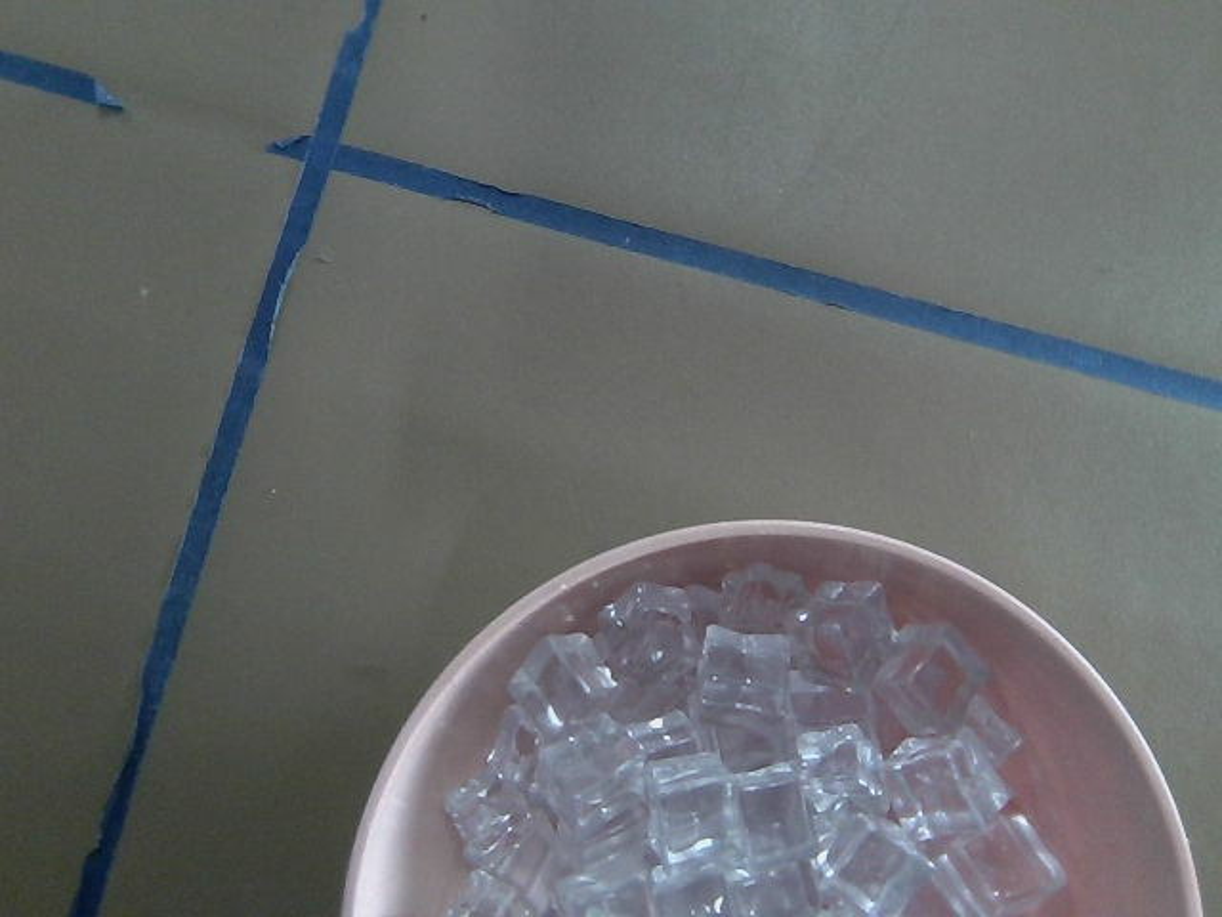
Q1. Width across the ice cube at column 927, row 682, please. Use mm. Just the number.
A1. 25

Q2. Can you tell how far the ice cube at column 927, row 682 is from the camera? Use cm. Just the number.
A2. 24.9

